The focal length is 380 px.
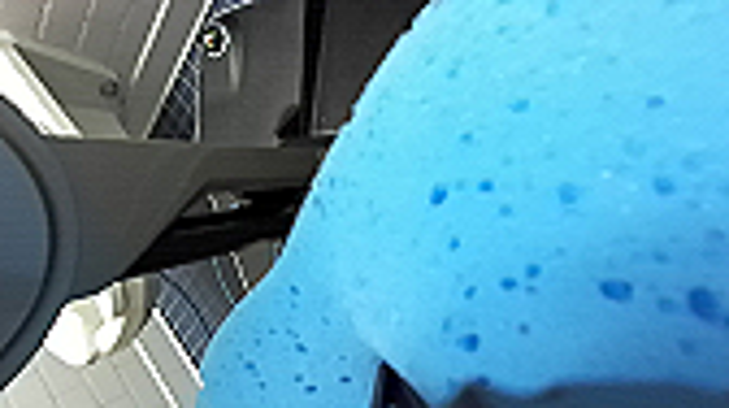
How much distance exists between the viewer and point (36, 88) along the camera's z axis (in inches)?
30.73

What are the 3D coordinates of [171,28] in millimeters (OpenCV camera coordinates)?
(-511, -502, 1055)

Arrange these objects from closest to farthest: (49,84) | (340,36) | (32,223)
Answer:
(32,223)
(340,36)
(49,84)

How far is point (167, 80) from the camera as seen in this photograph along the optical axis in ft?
3.662

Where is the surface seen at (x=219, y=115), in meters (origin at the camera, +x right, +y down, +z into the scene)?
(-0.226, -0.155, 0.633)

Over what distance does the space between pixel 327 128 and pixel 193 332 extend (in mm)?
904

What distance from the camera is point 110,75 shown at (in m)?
1.008

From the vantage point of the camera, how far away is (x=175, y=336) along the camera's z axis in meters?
1.208

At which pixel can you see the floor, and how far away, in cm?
(201, 292), 111.8 cm

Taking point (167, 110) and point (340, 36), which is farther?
point (167, 110)

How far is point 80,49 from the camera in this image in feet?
3.091

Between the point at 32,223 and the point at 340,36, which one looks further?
the point at 340,36

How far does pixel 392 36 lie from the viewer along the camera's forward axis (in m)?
0.517

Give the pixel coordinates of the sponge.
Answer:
[522,197]

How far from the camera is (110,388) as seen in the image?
3.465 ft

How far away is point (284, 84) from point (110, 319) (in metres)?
0.524

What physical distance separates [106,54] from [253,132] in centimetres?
70.2

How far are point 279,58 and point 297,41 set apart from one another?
0.038m

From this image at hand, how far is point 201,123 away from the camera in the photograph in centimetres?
65.3
